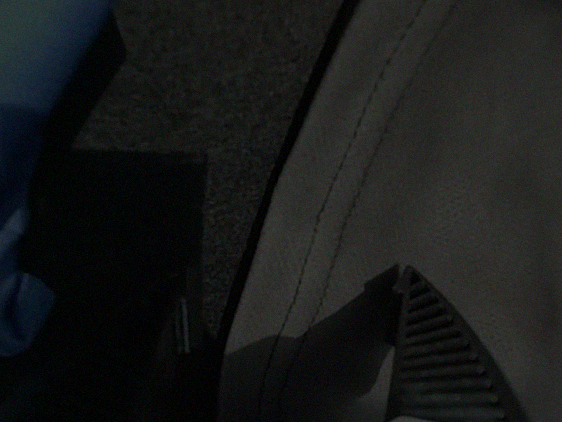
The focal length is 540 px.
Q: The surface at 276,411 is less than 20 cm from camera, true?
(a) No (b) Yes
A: (b)
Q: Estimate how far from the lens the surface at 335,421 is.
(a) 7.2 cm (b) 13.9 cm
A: (b)
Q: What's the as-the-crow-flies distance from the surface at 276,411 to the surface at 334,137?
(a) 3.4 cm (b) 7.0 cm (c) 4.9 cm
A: (b)
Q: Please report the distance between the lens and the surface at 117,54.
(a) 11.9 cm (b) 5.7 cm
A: (a)
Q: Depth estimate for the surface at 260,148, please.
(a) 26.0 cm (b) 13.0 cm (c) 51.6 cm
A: (b)
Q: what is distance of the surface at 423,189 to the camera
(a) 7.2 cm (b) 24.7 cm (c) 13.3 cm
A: (c)
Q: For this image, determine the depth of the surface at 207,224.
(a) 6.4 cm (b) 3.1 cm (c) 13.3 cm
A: (c)
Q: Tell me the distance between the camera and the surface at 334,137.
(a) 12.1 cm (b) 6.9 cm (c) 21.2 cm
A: (a)
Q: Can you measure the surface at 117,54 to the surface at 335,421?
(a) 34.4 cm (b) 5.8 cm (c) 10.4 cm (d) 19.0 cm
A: (c)
